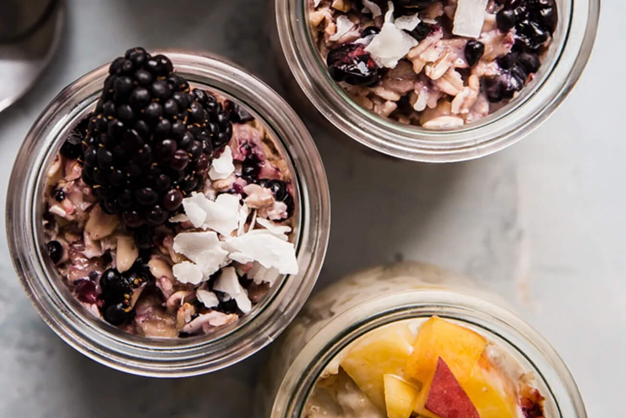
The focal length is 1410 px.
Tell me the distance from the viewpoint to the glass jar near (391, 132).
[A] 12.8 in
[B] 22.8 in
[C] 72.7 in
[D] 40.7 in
A
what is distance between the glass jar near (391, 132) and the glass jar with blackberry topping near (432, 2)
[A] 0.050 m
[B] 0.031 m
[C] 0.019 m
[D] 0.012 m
B
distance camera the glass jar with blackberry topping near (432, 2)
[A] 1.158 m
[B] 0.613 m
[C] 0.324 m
C
